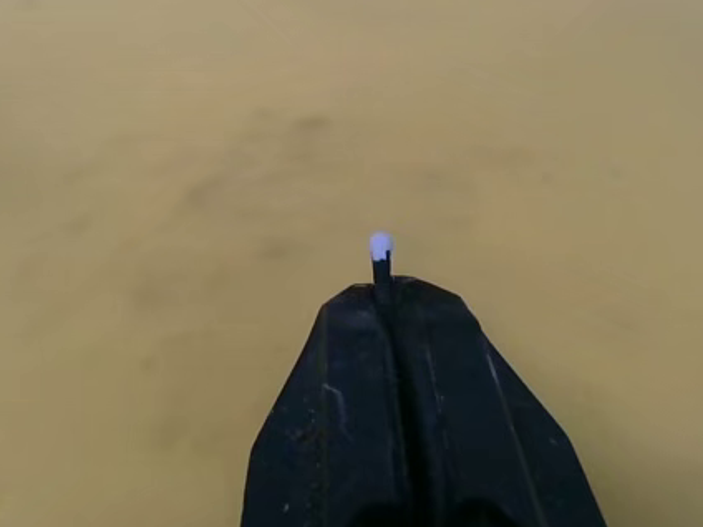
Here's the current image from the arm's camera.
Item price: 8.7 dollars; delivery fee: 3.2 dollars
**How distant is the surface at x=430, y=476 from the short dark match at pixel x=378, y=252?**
5.7cm.

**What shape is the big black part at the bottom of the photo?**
It is wide at the bottom and tapers to a narrower, blunt end.

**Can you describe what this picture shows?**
A black gripper reaches in from the bottom of the view, with a small dark stick with a pale tip poking out of its end, over a blurry tan surface.

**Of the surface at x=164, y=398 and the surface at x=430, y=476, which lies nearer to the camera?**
The surface at x=430, y=476.

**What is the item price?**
8.7 dollars

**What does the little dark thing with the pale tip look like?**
A match

